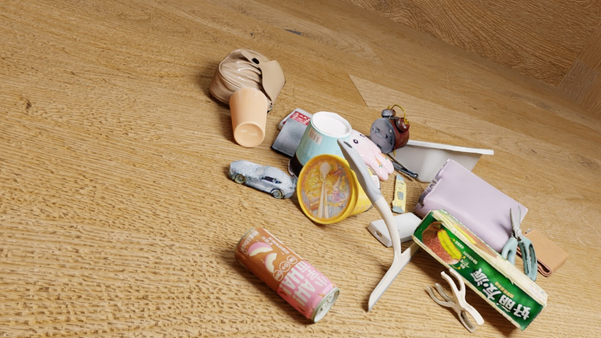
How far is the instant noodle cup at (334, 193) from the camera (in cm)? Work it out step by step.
Endpoints: (311, 158), (343, 219)
Real size ≈ 12.1 cm
Size in the image = √((343 - 311)² + (219 - 158)²) = 69 px
Focal length ≈ 540 px
Depth = focal length × real size / size in the image = 540 × 12.1 / 69 = 94.7 cm
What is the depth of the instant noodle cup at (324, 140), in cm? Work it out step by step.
Endpoints: (328, 111), (297, 176)
Real size ≈ 13.6 cm
Size in the image = √((328 - 297)² + (176 - 111)²) = 72 px
Depth = focal length × real size / size in the image = 540 × 13.6 / 72 = 102.0 cm
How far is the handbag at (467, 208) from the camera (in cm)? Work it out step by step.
Endpoints: (430, 183), (510, 235)
Real size ≈ 19.8 cm
Size in the image = √((510 - 430)² + (235 - 183)²) = 95 px
Depth = focal length × real size / size in the image = 540 × 19.8 / 95 = 112.5 cm
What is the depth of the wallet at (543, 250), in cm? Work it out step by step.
Endpoints: (524, 233), (560, 266)
Real size ≈ 10.7 cm
Size in the image = √((560 - 524)² + (266 - 233)²) = 49 px
Depth = focal length × real size / size in the image = 540 × 10.7 / 49 = 117.9 cm
